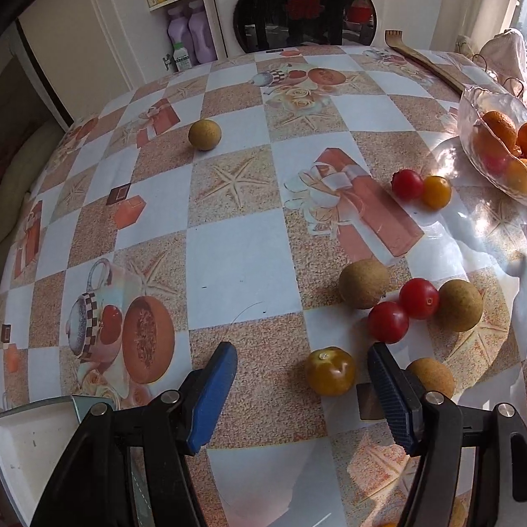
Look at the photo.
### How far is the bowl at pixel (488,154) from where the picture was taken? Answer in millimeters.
Depth: 136 millimeters.

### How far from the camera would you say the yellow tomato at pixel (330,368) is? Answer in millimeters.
It's roughly 106 millimeters from the lens.

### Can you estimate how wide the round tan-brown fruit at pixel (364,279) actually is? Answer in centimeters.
Probably around 2.5 centimeters.

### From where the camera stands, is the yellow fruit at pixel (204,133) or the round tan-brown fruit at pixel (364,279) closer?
Closer: the round tan-brown fruit

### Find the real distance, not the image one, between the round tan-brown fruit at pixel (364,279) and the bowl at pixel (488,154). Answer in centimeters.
Estimated: 14.2 centimeters.

